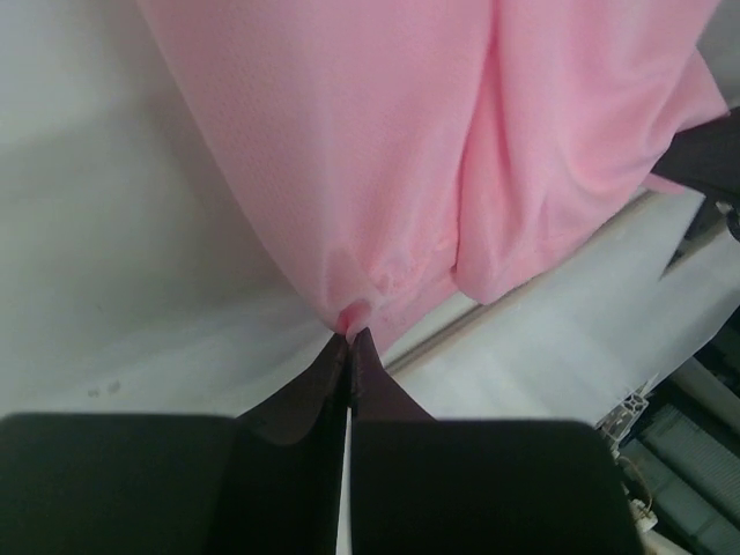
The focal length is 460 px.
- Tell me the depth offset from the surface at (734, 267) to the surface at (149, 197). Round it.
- Estimated -43 cm.
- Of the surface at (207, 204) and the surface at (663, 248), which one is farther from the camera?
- The surface at (663, 248), it's more distant.
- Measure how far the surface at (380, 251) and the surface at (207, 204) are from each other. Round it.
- Looks like 5 cm.
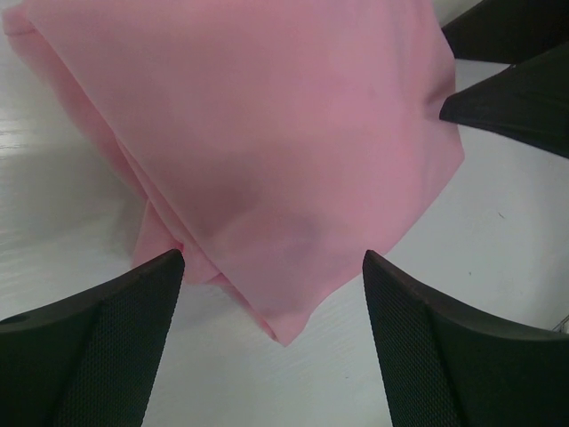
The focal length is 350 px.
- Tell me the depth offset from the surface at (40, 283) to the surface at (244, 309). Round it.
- Estimated 6 cm.
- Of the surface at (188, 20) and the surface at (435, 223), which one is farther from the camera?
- The surface at (435, 223), it's more distant.
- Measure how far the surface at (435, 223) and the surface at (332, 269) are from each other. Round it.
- Looks like 14 cm.
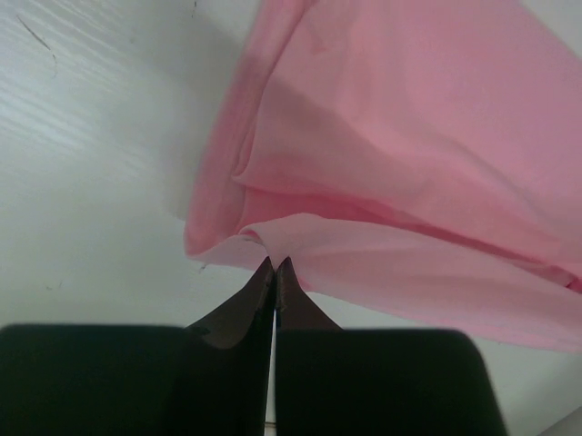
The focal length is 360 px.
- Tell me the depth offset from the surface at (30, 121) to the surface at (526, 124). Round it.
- Estimated 8 cm.
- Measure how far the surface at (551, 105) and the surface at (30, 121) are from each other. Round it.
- Looks like 31 cm.
